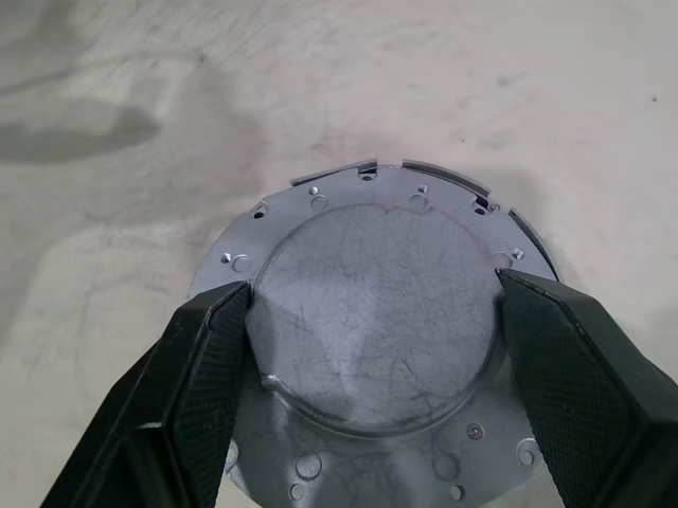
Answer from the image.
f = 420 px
Depth reading at the lid at <377, 316>? About 95 mm.
Estimate the camera's range to the surface at <430, 358>. About 90 mm.
Under 50 mm from the camera, the surface at <263, 410>? Reply YES or NO. NO.
Is the surface at <28, 363> less than 300 mm from the camera? Reply YES or NO. YES.
Give the 3D distance separating the surface at <70, 171> and the surface at <540, 296>. About 174 mm.
